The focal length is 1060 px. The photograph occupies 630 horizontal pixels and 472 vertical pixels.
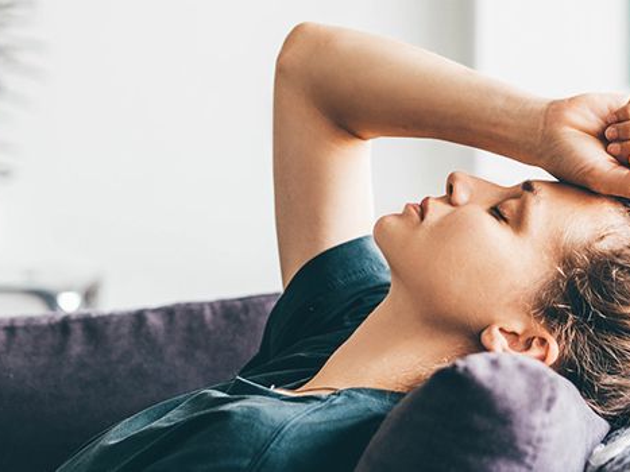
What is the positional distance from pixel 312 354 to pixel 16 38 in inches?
86.4

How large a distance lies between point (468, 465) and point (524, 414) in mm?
49

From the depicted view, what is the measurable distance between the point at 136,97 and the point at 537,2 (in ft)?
3.93

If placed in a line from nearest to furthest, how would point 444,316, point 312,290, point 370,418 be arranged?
point 370,418 → point 444,316 → point 312,290

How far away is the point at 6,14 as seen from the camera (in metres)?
3.11

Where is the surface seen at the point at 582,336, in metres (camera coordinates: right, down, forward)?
(0.28, 0.11, 1.10)

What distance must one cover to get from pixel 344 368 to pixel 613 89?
206cm

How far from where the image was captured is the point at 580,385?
109 centimetres

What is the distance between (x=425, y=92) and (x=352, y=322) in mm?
304

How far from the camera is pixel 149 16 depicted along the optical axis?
10.4ft

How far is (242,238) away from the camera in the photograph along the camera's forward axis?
126 inches

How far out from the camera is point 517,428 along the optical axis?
2.24 ft

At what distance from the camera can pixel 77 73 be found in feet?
10.4

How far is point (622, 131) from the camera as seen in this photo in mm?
1078

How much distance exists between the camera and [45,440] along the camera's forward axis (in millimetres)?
1313

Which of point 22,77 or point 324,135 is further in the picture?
point 22,77

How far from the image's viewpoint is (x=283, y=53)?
154cm

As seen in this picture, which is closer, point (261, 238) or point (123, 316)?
point (123, 316)

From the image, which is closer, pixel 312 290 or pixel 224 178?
pixel 312 290

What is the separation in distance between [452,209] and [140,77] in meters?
2.13

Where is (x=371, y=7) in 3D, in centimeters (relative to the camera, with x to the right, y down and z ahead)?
(17, -68, 314)

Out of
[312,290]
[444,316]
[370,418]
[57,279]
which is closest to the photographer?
[370,418]

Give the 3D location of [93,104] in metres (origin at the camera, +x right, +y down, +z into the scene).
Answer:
(-0.66, -0.39, 3.17)
